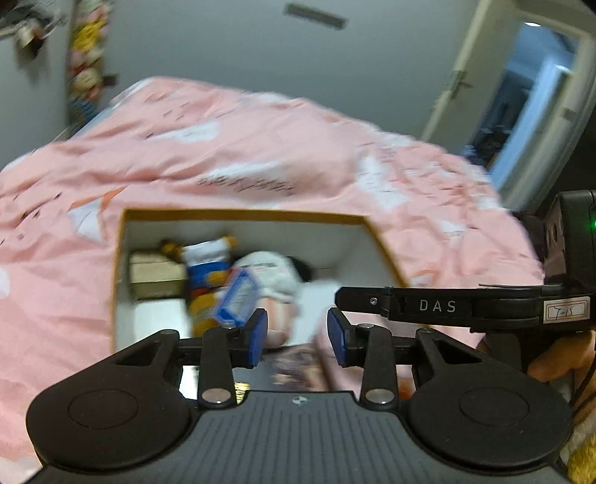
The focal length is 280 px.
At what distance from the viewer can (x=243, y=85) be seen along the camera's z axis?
1647mm

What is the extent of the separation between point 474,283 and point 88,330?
1.641 ft

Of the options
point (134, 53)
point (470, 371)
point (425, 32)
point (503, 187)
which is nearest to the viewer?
point (470, 371)

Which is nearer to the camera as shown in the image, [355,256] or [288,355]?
[288,355]

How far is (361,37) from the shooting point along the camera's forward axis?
4.933 feet

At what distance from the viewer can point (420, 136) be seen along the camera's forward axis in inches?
77.44

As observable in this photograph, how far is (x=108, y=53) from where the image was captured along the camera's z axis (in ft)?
3.85

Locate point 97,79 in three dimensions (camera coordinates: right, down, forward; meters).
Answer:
(-1.337, -1.127, 1.214)

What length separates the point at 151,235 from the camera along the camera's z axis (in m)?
0.26

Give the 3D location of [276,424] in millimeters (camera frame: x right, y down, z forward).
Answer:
(-5, 38, 52)

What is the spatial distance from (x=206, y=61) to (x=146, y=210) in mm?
1775

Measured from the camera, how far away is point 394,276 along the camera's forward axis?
0.32 metres

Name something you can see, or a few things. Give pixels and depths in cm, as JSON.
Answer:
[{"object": "pink bed cover", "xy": [260, 148], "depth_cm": 50.6}, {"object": "gold carton", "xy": [156, 273], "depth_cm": 26.0}, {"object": "blue price tag", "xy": [238, 302], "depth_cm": 25.6}, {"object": "black ear", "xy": [302, 269], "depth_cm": 33.0}, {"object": "blue-and-yellow plush doll", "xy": [203, 271], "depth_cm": 26.8}, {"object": "orange box", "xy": [238, 215], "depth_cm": 29.2}]

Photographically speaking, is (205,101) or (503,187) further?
(503,187)

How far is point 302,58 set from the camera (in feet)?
5.20

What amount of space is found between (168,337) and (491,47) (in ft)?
8.30

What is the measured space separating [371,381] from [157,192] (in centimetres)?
43.2

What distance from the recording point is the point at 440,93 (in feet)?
5.66
